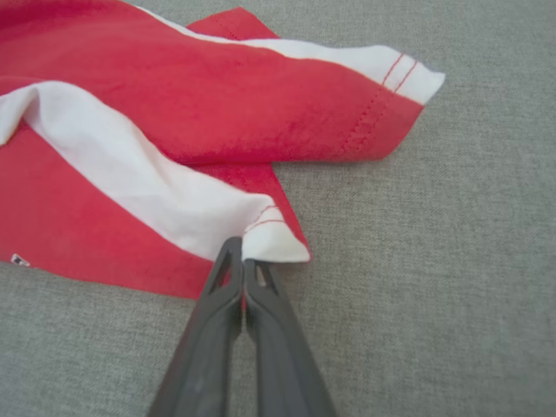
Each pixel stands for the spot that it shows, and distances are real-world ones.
[request] How far does the spot at (396,4) sit from the spot at (75,313)? A rough figure will do. Tell me briefly.
[reply] It comes to 23 cm.
[request] How far does the spot at (122,235) sit from the spot at (28,383)? A rough figure will do. Tell me briefly.
[reply] It comes to 6 cm.
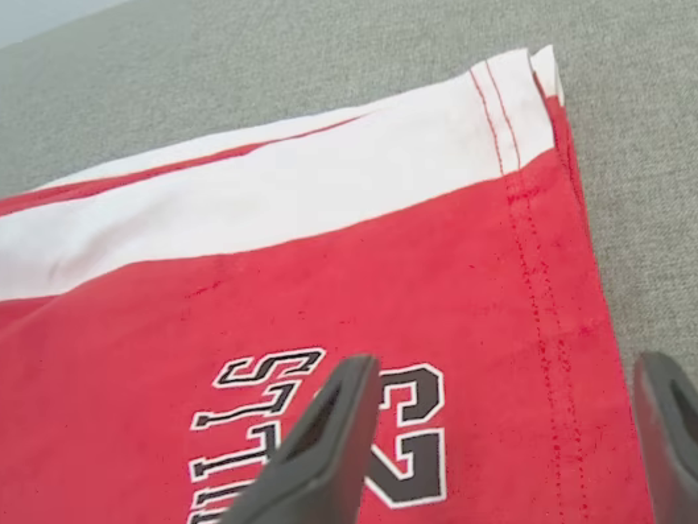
[request] How far does the spot at (421,461) sit from the spot at (120,482)? A rough figure will do. Tell me briefly.
[reply] It comes to 8 cm.
[request] How far does the spot at (283,94) sit from the spot at (155,174)? A rough figure will do. Tell me briefly.
[reply] It comes to 6 cm.
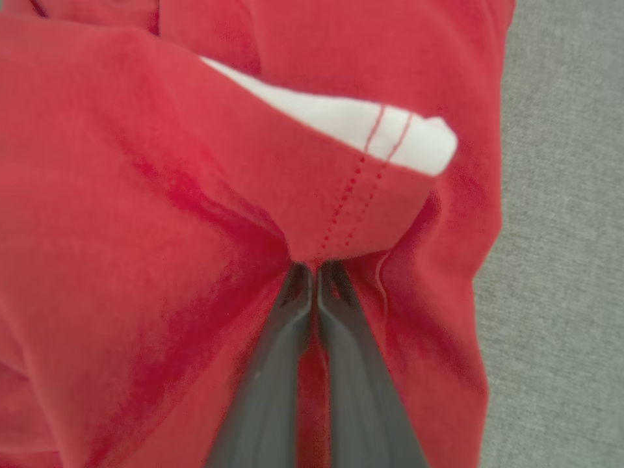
[request] How far does the spot at (578,205) sit from the spot at (526,319)? A rough figure will do. Tell me briefly.
[reply] It comes to 5 cm.
[request] How far does the spot at (532,311) sit from the spot at (563,268)? A rough figure will do. Tell me briefly.
[reply] It comes to 2 cm.
